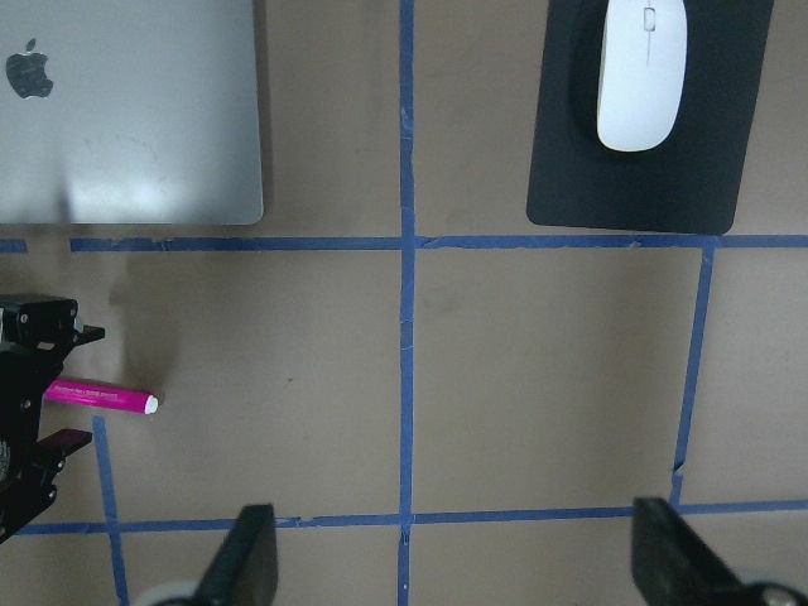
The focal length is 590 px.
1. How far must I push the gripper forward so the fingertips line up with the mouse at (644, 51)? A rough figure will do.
10 in
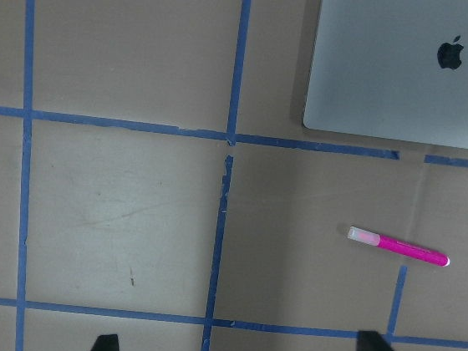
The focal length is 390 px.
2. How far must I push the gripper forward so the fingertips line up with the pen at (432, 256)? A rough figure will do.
13 in
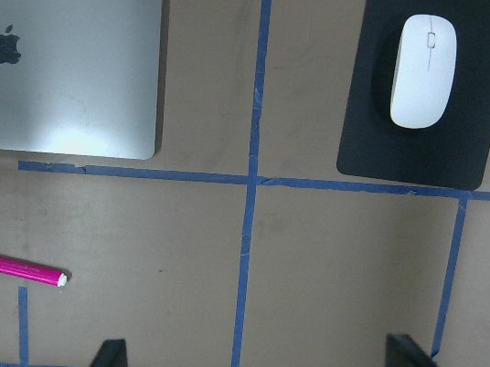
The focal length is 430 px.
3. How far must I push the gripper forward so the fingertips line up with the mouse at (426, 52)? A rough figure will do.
11 in
